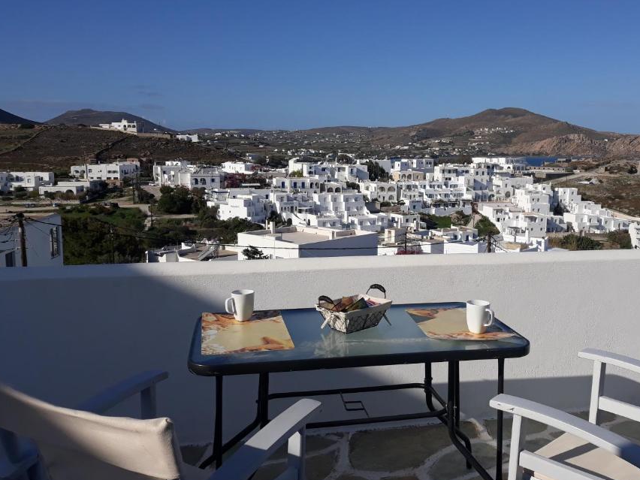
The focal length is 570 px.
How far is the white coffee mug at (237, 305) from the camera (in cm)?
175.9
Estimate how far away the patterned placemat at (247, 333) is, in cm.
164.7
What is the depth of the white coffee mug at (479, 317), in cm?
167.7
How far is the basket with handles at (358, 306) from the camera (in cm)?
169.2
